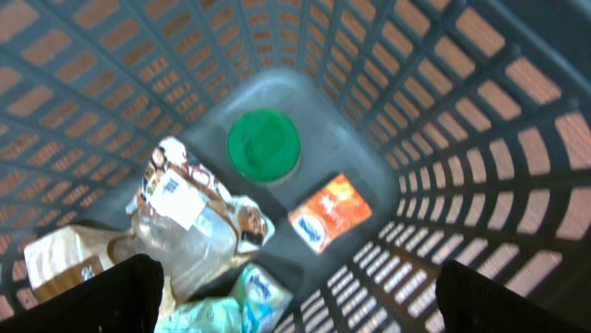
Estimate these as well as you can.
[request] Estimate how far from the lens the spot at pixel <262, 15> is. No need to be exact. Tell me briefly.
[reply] Somewhere near 27 centimeters.
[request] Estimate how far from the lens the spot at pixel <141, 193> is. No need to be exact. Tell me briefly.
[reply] Somewhere near 30 centimeters.
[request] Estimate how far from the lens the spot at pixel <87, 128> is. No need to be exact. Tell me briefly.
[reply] Somewhere near 24 centimeters.
